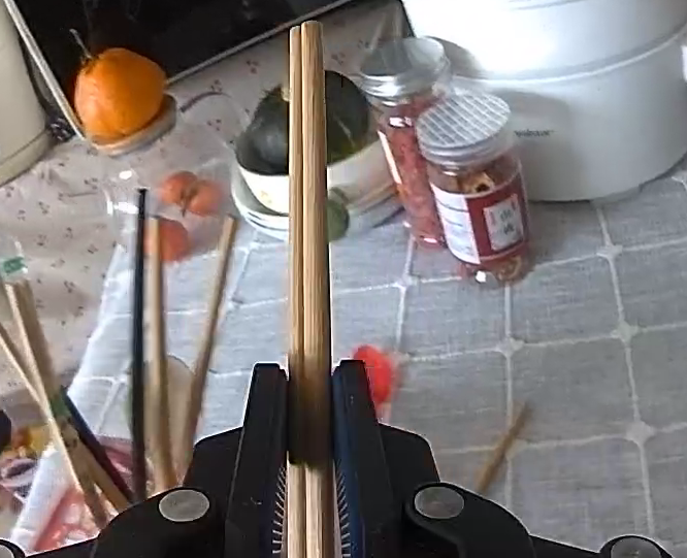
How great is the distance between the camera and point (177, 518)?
7.9 cm

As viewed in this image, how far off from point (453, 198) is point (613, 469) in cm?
18.2

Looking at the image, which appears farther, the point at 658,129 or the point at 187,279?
the point at 187,279

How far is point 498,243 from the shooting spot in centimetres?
39.1

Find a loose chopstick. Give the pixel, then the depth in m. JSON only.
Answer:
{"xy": [500, 449], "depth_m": 0.328}

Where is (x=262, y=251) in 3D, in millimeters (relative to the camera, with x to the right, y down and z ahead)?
(-68, -23, 529)

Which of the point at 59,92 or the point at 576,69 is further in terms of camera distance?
the point at 59,92

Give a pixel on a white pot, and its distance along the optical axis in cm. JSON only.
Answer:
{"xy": [557, 52], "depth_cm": 35.3}

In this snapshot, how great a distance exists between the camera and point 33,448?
729 mm

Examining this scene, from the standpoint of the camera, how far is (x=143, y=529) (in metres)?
0.076

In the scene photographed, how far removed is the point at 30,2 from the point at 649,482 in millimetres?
606

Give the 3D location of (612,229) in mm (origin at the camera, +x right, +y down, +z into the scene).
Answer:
(187, -31, 413)

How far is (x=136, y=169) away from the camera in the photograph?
1.694 feet

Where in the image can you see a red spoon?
(377, 366)

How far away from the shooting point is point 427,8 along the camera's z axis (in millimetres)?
383

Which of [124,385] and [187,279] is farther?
[187,279]

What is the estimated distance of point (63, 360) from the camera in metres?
0.700

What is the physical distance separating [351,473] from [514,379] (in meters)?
0.287

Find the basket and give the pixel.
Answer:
(93, 516)

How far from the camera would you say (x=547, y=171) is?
1.375 ft

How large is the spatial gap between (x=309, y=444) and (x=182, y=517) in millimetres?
41
